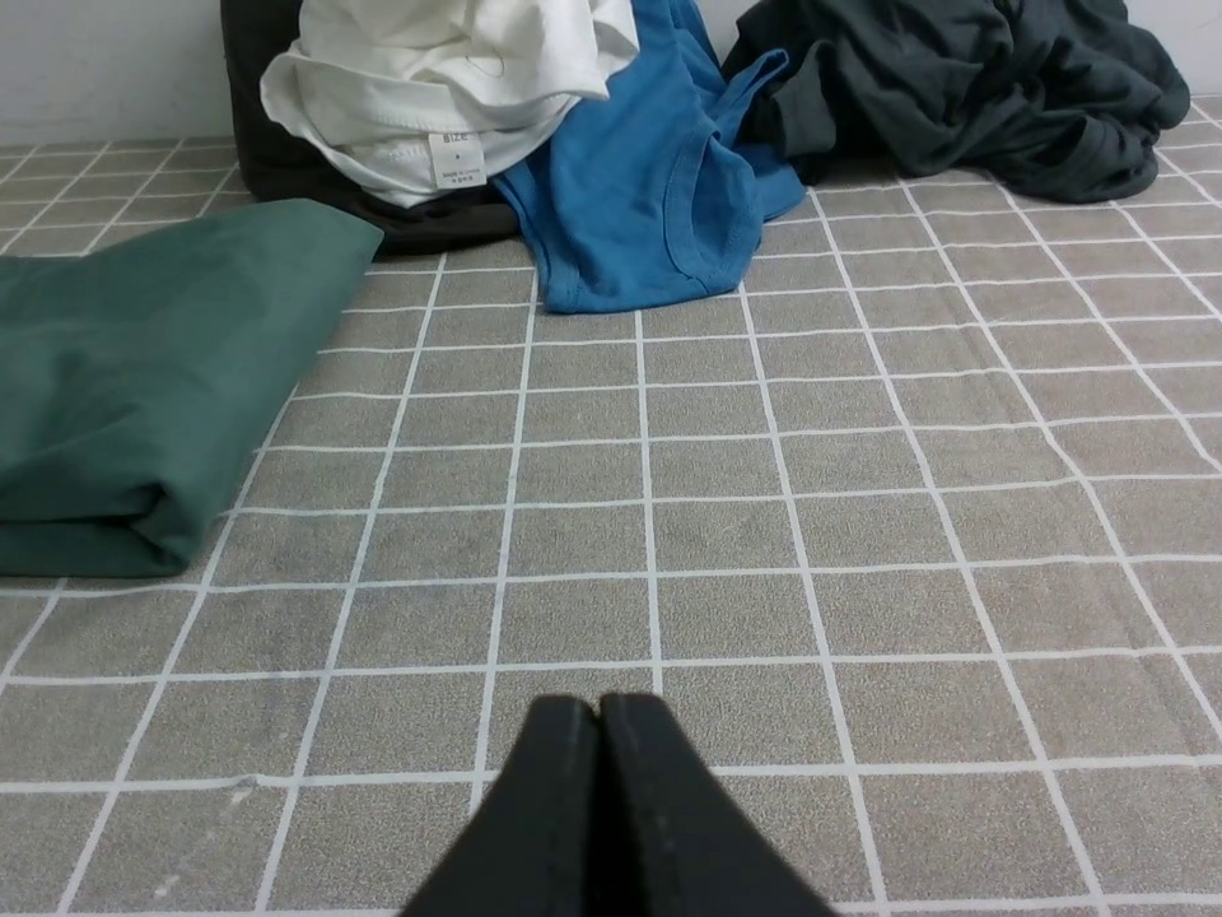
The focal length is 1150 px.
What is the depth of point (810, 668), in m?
0.337
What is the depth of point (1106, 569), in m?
0.366
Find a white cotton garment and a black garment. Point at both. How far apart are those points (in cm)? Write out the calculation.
White cotton garment: pixel (397, 71), depth ≈ 58.5 cm
Black garment: pixel (1013, 87), depth ≈ 64.9 cm
Gap across the image ≈ 33.6 cm
Depth gap = 64.9 - 58.5 = 6.4 cm
Distance = √(gap across the image² + depth gap²) = √(33.6² + 6.4²) = 34.2 cm
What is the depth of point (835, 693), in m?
0.329
